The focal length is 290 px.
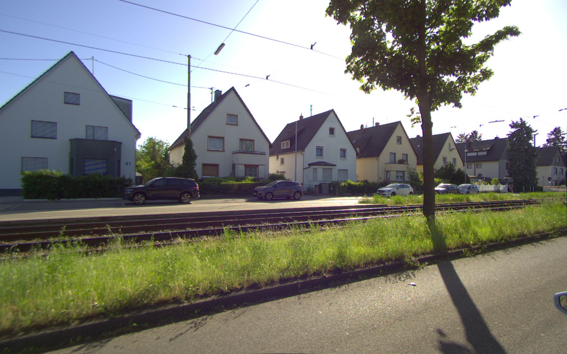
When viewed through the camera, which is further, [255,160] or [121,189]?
[255,160]

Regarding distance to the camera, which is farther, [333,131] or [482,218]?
[333,131]

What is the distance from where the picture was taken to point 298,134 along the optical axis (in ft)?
131

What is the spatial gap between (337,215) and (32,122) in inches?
988

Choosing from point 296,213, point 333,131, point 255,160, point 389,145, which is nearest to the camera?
point 296,213

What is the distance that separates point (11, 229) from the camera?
8545mm

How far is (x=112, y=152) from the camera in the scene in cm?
2447

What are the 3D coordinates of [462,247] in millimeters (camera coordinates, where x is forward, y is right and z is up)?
(6119, 3722, -1377)

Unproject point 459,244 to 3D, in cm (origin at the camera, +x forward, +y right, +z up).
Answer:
(633, 379, -137)

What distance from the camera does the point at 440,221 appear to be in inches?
283

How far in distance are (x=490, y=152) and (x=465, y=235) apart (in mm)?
68550

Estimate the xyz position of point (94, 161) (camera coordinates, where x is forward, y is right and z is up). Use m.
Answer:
(23.89, -15.72, 1.41)

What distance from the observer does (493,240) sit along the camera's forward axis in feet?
22.5

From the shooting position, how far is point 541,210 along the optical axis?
34.7 ft

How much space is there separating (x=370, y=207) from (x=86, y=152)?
2237 centimetres

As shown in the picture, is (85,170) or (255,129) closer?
(85,170)

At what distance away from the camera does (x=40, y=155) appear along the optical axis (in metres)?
23.1

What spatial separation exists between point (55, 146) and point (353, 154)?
3278cm

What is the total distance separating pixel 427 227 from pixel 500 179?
5673cm

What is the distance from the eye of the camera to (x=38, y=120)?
2308 cm

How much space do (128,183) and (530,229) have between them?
22.6 m

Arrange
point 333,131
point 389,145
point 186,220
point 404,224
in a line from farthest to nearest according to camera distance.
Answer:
1. point 389,145
2. point 333,131
3. point 186,220
4. point 404,224

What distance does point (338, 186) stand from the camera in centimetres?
3113
